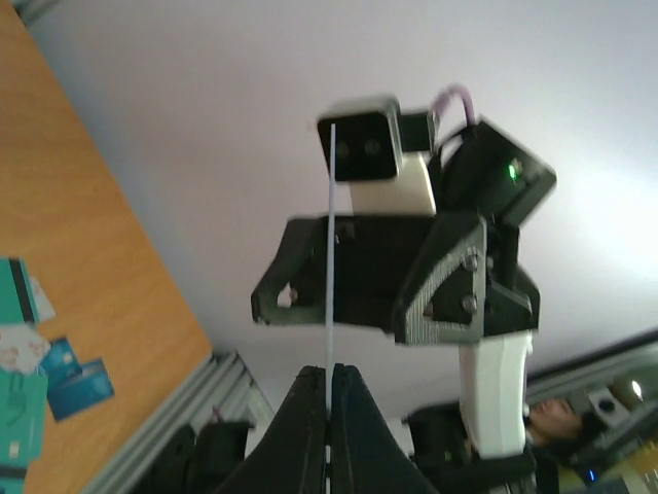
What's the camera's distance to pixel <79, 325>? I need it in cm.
52.0
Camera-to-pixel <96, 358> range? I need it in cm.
52.0
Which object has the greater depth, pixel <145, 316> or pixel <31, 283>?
pixel <145, 316>
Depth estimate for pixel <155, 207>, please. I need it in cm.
75.7
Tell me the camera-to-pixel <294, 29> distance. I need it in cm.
65.6
